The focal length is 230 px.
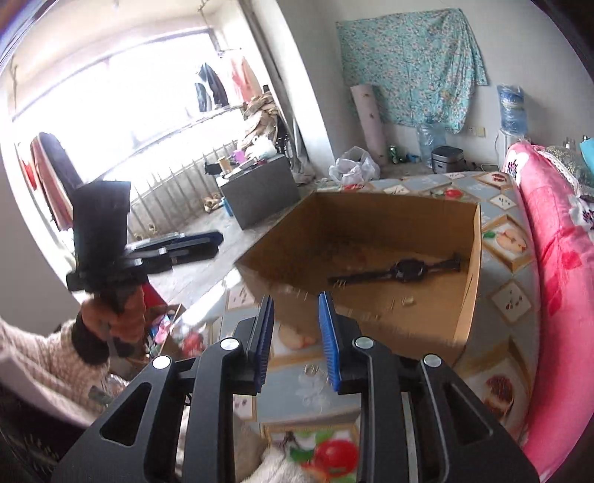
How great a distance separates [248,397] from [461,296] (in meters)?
0.33

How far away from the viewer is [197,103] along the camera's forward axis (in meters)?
2.02

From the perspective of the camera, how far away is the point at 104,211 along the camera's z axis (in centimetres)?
16.5

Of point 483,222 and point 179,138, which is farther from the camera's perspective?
point 179,138

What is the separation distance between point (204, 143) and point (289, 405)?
8.943 feet

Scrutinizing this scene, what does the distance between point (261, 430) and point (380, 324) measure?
0.20m

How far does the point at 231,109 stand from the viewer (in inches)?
91.89

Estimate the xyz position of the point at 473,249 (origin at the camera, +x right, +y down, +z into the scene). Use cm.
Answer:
(26.1, 0.4, 25.9)

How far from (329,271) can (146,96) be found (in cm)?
266.0

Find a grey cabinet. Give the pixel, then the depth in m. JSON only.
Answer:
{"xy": [256, 193], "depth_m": 1.680}

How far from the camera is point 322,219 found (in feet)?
1.51

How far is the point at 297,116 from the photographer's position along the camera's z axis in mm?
1771

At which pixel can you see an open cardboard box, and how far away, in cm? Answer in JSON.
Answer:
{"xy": [389, 198], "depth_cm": 33.7}

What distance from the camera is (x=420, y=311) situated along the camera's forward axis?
0.902ft

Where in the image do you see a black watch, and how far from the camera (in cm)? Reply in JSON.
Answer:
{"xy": [408, 269], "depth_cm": 32.5}

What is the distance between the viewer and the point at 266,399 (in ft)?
0.81

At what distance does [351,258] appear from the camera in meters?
0.41

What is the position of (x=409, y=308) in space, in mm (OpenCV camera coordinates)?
(162, 89, 286)

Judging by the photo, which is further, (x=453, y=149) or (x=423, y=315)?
(x=453, y=149)

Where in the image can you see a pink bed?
(557, 260)
